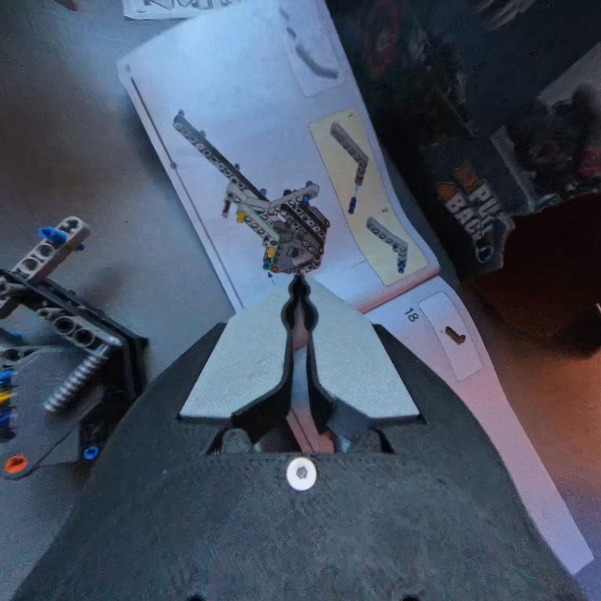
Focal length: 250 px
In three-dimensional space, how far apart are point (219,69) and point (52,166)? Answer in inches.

I'd say 4.4 in.

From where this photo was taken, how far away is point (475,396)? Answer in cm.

It's about 15.7 cm away.

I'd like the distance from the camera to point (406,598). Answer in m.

It's 0.037 m away.

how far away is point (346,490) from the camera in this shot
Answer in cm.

I'd estimate 4.7 cm.

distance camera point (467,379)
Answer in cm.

Around 15.7 cm.

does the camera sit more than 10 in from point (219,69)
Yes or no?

No.

